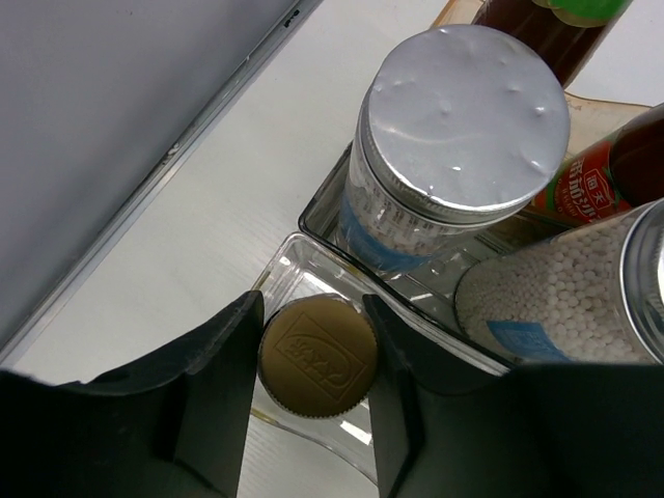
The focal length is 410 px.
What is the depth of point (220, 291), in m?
0.251
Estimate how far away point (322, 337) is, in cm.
10.3
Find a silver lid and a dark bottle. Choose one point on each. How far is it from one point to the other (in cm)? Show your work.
Silver lid: at (464, 123), depth ≈ 10.8 cm
Dark bottle: at (563, 30), depth ≈ 14.4 cm
Offset across the image ≈ 6.7 cm
Depth offset = 14.4 − 10.8 = 3.6 cm
Distance = √(offset across the image² + depth offset²) = √(6.7² + 3.6²) = 7.6 cm
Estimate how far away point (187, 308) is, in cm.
24.9
